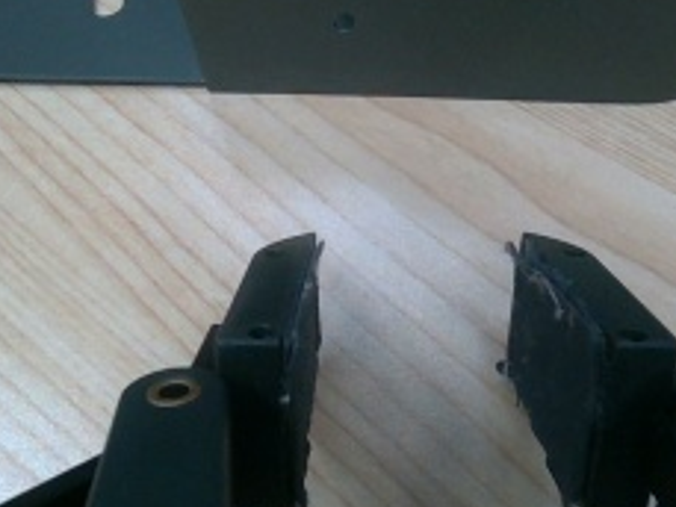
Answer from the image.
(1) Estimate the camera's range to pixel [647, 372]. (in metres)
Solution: Close to 0.065 metres.
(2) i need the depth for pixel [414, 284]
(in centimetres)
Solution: Close to 11.8 centimetres.
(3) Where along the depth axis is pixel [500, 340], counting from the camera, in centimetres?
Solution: It's 11.2 centimetres away.
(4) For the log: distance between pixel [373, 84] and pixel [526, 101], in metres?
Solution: Around 0.034 metres.
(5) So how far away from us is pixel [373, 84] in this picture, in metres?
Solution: 0.140 metres, roughly.
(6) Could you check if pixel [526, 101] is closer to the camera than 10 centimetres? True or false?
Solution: False
